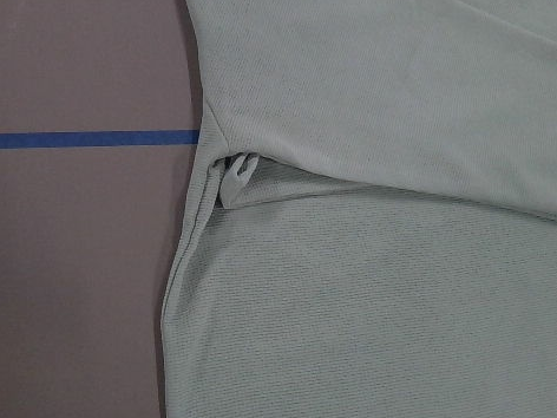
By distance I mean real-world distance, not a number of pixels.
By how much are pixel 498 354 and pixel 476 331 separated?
0.021m

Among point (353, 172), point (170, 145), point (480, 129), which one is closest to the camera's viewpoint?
point (170, 145)

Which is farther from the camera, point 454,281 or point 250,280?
point 454,281

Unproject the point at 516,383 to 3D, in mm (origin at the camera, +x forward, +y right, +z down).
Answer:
(367, 156, 114)

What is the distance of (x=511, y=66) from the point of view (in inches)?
17.33

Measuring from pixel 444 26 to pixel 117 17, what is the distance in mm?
245

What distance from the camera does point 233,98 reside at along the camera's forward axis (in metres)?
0.374

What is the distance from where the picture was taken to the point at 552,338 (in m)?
0.382

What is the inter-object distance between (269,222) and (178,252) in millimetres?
62

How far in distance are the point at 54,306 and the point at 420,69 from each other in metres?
0.304

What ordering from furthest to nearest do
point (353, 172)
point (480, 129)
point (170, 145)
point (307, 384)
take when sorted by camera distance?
1. point (480, 129)
2. point (353, 172)
3. point (170, 145)
4. point (307, 384)

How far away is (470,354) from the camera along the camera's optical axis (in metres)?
0.365

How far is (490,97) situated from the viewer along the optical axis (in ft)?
1.399

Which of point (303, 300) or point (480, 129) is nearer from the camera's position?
point (303, 300)

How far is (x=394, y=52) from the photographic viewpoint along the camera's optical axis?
1.368 ft

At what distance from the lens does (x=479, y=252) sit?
1.270 feet

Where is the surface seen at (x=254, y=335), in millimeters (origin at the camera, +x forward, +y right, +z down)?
(335, -15, 78)

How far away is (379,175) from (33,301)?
0.237 meters

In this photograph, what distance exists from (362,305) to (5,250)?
0.222m

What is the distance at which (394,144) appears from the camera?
0.394 metres

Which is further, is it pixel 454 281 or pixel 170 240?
pixel 454 281

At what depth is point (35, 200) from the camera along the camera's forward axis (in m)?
0.325

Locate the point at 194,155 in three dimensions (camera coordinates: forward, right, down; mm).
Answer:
(358, -55, -35)
